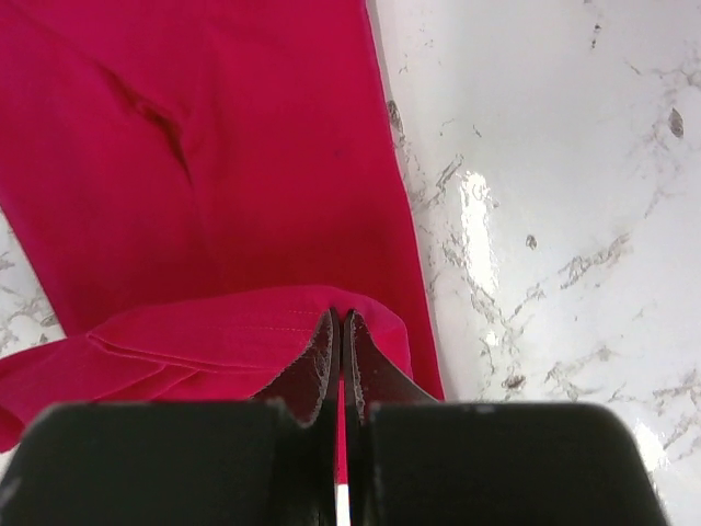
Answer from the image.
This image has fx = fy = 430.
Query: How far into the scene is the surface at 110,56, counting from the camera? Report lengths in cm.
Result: The depth is 20.0 cm.
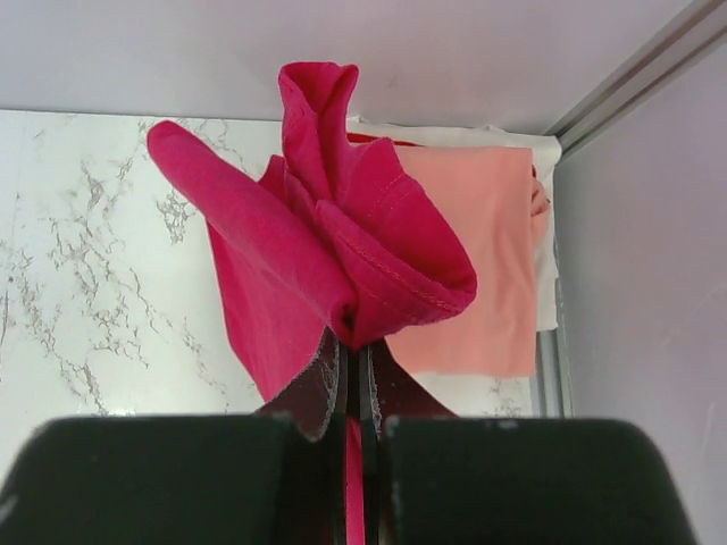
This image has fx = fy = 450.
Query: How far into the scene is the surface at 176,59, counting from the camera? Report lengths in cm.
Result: The depth is 38.3 cm.
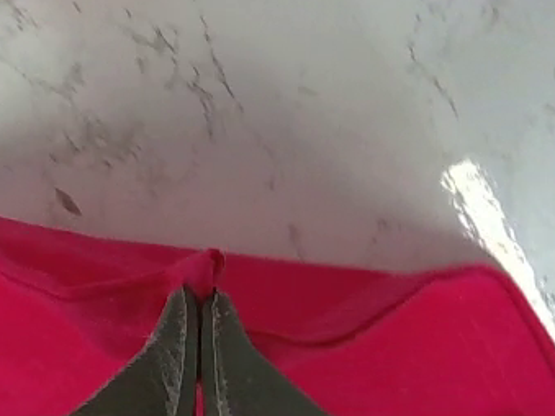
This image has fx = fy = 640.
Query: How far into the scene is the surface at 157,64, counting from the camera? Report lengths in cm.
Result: The depth is 23.4 cm.
